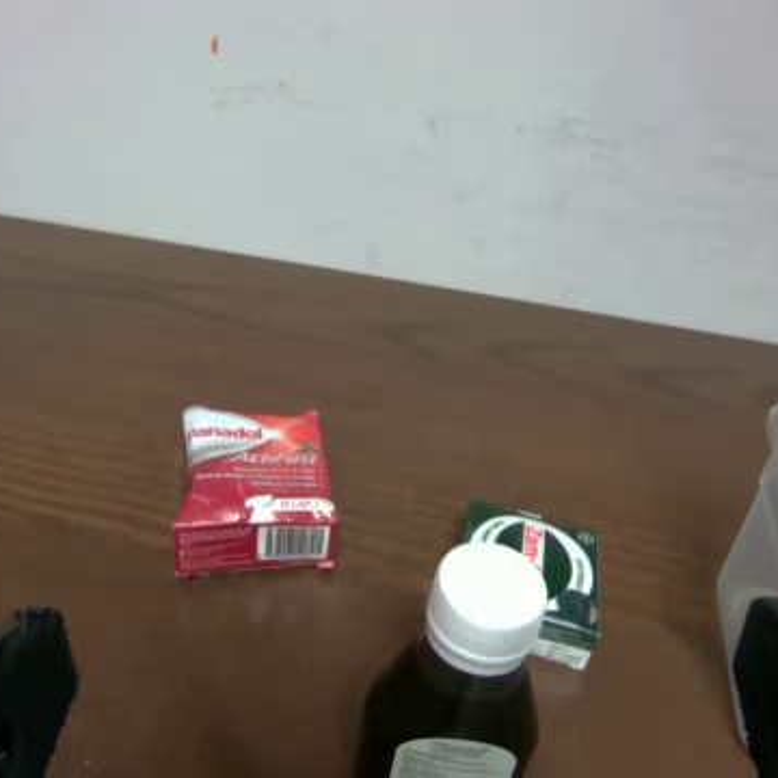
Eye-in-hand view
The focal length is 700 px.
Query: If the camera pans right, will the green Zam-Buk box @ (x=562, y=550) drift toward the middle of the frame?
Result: yes
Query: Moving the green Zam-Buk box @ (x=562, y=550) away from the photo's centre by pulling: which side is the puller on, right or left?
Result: right
